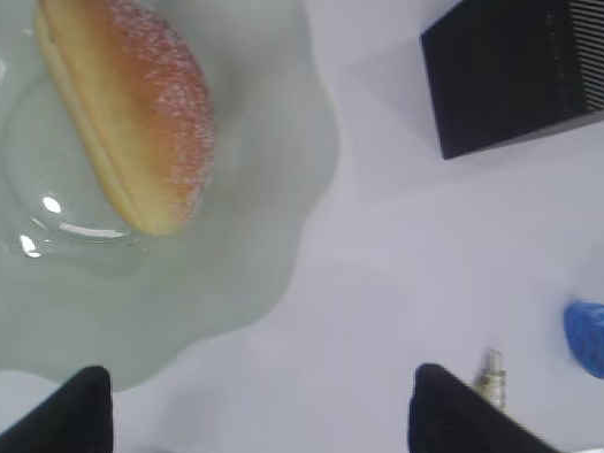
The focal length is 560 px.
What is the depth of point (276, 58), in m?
0.256
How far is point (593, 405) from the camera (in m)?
0.331
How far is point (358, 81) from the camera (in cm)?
30.8
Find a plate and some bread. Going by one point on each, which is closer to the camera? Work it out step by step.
Plate: at (14, 270), depth ≈ 27.6 cm
Bread: at (127, 75), depth ≈ 22.9 cm
Comparison: 22.9 < 27.6
Answer: bread
